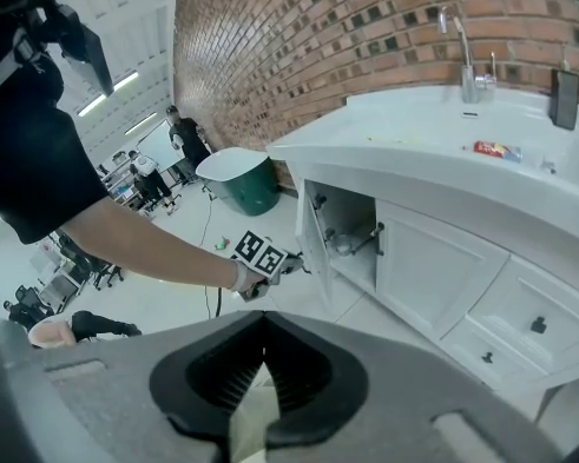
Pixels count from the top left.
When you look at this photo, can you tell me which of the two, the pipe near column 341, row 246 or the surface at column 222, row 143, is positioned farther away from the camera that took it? the surface at column 222, row 143
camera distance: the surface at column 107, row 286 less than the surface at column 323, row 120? no
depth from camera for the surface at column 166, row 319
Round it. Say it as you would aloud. one hundred twenty-six centimetres
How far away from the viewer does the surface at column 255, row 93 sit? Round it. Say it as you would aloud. one hundred twenty centimetres
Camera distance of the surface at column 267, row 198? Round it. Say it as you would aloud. one hundred eighty-three centimetres
